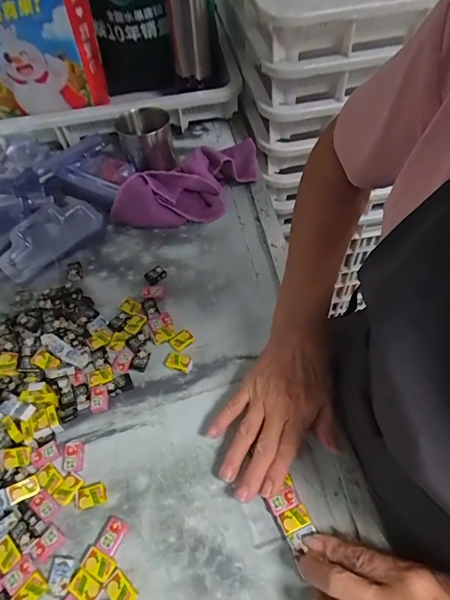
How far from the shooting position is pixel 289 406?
0.371 meters

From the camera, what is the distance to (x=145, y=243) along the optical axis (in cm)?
56.2

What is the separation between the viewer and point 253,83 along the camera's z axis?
0.648 m

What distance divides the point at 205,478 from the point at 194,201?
1.243 ft

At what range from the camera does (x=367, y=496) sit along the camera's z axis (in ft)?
1.144

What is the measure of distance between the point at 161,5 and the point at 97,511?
68.8 cm

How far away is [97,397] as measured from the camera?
0.417 m

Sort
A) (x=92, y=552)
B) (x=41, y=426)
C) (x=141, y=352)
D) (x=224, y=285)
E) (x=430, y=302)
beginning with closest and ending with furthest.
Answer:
(x=430, y=302), (x=92, y=552), (x=41, y=426), (x=141, y=352), (x=224, y=285)

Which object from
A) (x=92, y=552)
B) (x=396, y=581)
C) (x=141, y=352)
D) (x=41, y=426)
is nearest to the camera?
(x=396, y=581)

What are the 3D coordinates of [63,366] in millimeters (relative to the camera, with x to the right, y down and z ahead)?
(-180, 73, 441)

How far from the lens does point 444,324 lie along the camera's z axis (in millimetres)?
237

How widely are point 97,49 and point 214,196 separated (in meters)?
0.283

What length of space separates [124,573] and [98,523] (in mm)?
48

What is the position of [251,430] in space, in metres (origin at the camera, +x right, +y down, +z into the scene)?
(0.024, 0.122, 0.371)

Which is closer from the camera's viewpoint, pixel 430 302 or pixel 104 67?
pixel 430 302

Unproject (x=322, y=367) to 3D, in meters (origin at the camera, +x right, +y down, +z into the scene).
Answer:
(0.096, 0.066, 0.388)

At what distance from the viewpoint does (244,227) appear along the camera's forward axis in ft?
1.854

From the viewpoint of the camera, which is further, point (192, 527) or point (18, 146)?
point (18, 146)

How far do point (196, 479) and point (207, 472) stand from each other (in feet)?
0.038

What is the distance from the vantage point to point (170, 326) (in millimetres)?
468

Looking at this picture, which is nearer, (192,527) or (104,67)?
(192,527)

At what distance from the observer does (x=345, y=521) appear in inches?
13.56

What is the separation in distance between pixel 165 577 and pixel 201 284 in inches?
12.04
